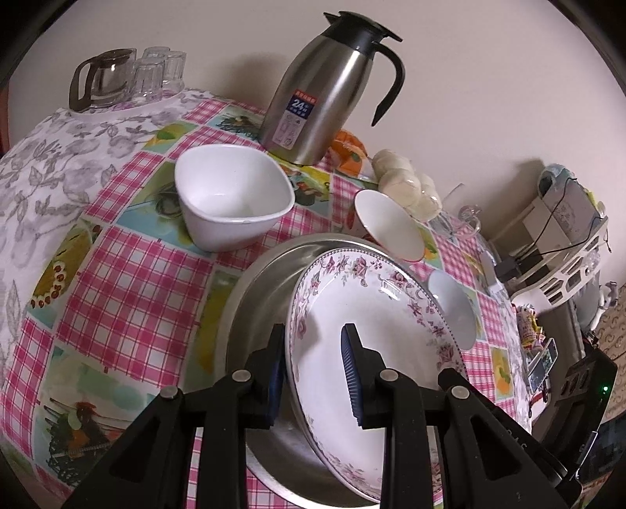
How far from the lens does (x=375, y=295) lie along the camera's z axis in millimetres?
200

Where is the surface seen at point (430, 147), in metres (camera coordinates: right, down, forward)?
(0.305, -0.315, 0.510)

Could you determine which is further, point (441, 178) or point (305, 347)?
point (441, 178)

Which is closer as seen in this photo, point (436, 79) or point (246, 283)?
point (246, 283)

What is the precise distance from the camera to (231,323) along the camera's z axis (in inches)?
5.23

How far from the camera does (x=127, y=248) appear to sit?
0.18 meters

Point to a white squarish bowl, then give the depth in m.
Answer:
[231, 195], 0.260 m

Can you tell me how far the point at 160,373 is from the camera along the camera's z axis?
14.3 centimetres

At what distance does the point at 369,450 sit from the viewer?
0.369 feet

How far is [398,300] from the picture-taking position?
8.21 inches

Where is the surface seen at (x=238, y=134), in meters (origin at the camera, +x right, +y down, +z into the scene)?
(-0.124, -0.229, 0.348)

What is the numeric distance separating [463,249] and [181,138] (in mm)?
646

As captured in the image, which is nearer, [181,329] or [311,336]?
[311,336]

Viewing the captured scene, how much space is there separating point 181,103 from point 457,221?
0.62 meters

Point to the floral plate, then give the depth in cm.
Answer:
[375, 333], 18.7 cm

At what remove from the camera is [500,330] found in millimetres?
422

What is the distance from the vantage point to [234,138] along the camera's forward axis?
13.23 inches

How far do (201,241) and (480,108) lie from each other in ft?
2.24

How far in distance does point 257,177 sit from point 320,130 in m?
0.15

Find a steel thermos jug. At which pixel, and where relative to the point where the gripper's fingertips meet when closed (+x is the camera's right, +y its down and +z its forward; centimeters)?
(324, 90), offset (1.8, -28.6, 13.8)
